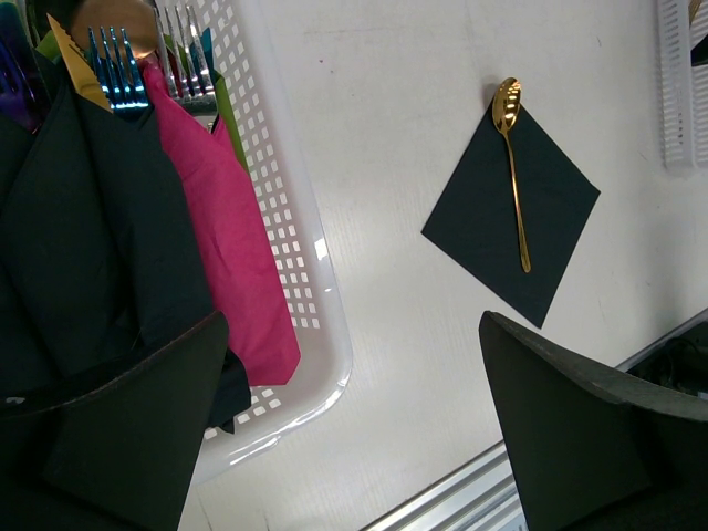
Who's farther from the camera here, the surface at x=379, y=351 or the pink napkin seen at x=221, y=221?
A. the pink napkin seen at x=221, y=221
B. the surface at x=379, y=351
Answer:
B
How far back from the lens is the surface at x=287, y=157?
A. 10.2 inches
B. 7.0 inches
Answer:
A
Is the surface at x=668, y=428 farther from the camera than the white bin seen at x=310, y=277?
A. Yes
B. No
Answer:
B
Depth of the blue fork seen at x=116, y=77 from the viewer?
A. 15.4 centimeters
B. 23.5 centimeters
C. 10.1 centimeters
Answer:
B
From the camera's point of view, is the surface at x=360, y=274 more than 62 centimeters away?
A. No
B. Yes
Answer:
A
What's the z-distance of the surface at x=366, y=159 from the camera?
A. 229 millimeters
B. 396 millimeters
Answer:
B
